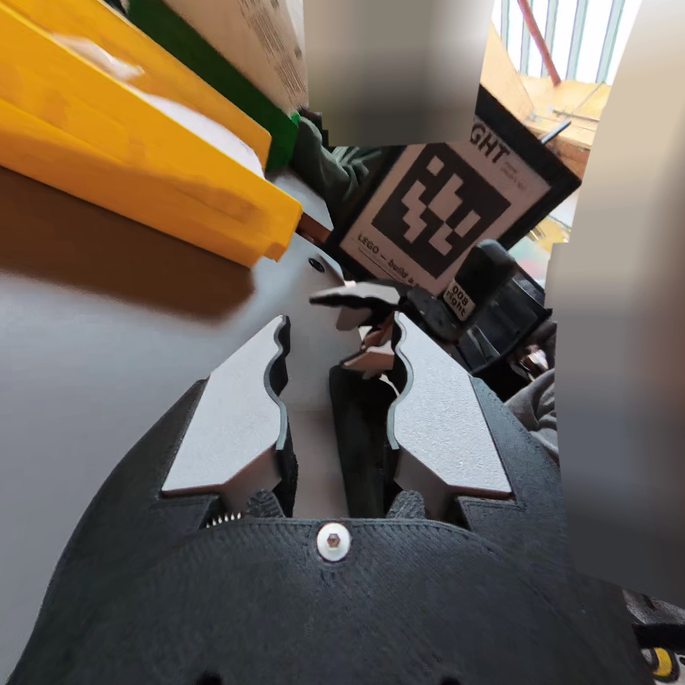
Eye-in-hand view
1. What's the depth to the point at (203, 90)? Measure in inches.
13.9in
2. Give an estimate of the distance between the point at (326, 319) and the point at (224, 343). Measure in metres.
0.168m
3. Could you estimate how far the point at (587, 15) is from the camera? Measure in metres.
4.275m
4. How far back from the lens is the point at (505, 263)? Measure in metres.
0.252m
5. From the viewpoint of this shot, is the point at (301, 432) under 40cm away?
Yes
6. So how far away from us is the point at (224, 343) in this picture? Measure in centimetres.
25.1cm
